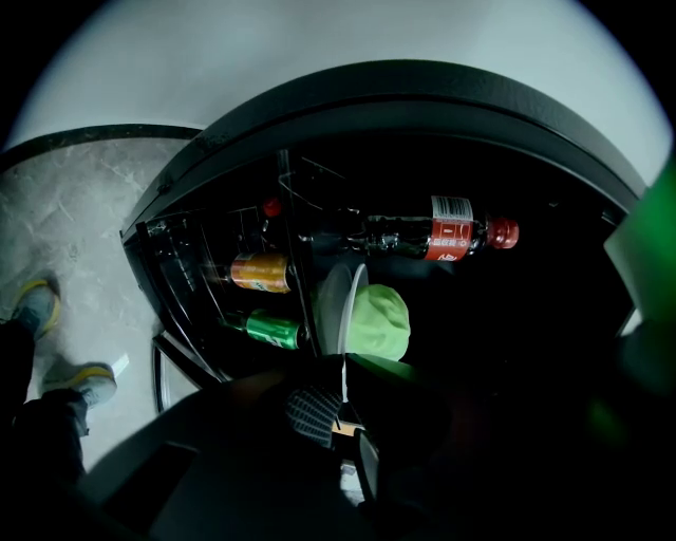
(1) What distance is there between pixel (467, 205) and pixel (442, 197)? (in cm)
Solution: 2.2 cm.
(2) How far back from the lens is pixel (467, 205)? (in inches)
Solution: 4.0 in.
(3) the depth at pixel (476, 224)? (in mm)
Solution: 100 mm.
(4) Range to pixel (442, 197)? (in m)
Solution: 0.108 m.
